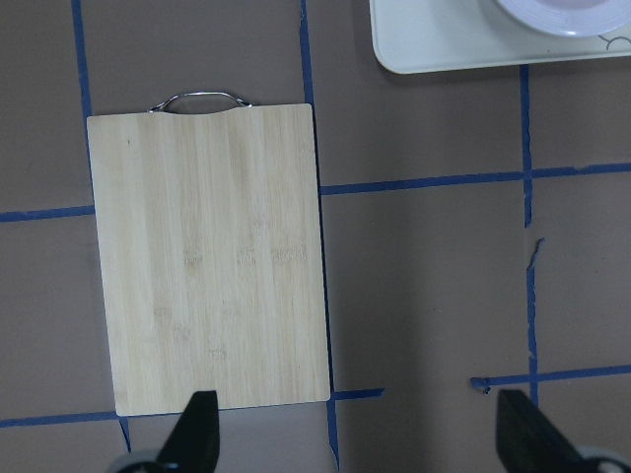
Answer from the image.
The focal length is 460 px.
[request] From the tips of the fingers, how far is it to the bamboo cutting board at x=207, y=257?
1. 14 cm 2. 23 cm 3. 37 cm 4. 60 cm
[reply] 3
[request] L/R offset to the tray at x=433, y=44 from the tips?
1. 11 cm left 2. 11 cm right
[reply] 2
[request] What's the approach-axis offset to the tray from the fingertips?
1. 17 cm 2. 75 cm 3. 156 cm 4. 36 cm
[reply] 4
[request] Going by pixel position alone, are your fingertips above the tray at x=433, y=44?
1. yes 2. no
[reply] 2
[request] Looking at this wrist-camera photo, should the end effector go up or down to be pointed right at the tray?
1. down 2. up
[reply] 2
